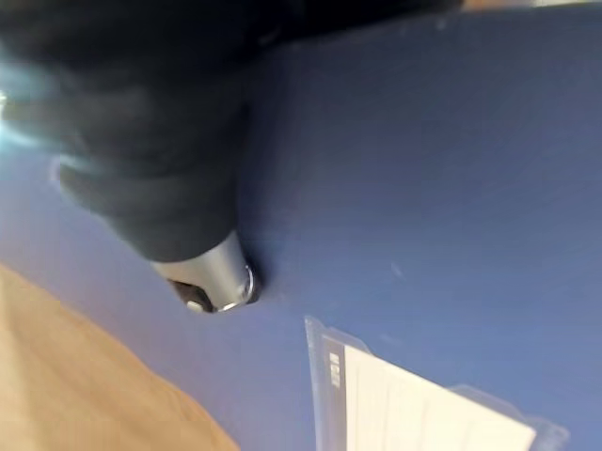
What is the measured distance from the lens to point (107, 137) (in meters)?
0.061

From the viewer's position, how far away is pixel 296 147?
0.096 metres

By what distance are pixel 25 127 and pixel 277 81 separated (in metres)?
0.057

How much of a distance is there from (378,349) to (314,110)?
90mm

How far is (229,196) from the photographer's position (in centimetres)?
10.5

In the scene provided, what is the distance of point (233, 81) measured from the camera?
0.067 meters

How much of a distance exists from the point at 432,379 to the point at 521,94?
0.095 meters

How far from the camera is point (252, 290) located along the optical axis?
126 mm

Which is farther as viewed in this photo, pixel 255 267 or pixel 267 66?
pixel 255 267

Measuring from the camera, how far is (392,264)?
121mm

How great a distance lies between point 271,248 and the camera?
13.9 cm

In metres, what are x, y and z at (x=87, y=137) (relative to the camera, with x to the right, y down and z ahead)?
(-0.044, -0.021, 0.061)

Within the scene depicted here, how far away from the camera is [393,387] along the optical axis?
113mm

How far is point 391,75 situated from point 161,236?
0.079 m

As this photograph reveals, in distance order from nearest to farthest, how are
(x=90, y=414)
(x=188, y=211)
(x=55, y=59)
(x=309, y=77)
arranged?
(x=55, y=59), (x=309, y=77), (x=188, y=211), (x=90, y=414)

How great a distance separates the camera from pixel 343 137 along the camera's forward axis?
80 millimetres

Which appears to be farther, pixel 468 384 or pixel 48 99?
pixel 468 384

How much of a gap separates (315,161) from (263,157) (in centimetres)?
2.3

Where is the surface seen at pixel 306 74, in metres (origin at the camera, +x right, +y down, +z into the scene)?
(0.003, -0.039, 0.068)

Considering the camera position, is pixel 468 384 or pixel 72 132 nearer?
pixel 72 132

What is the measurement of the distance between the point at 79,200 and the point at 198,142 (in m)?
0.043

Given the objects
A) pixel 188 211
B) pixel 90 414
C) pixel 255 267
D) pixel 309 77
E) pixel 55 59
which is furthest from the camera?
pixel 90 414

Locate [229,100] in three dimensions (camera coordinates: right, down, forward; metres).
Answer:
(-0.015, -0.033, 0.069)
